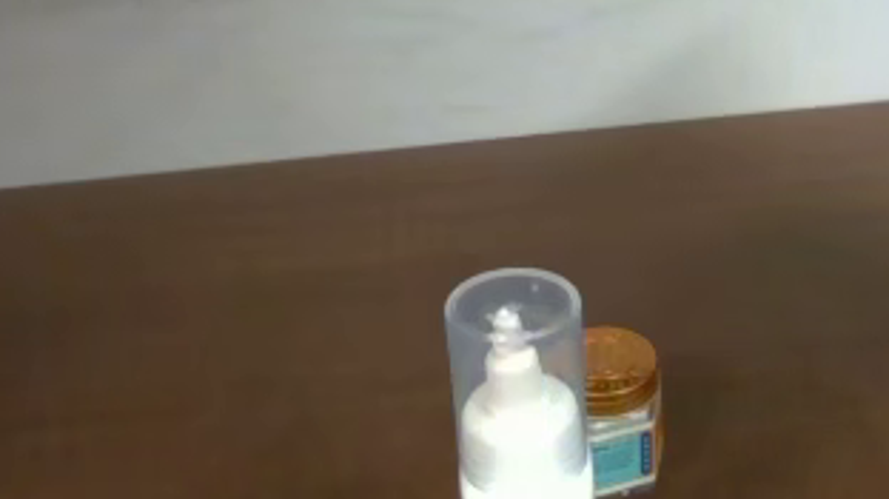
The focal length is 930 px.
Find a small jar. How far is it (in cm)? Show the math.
Pixel: (619, 355)
Edges: (622, 329), (622, 491)
Size in pixels = 491 − 329 = 162 px
Physical size ≈ 5.9 cm
Distance from the camera = focal length × physical size ÷ size in pixels = 930 × 5.9 ÷ 162 = 33.9 cm
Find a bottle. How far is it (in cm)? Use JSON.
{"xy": [514, 309], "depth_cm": 19.2}
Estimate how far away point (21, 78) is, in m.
0.600
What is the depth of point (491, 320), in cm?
19.0
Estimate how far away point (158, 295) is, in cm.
49.1
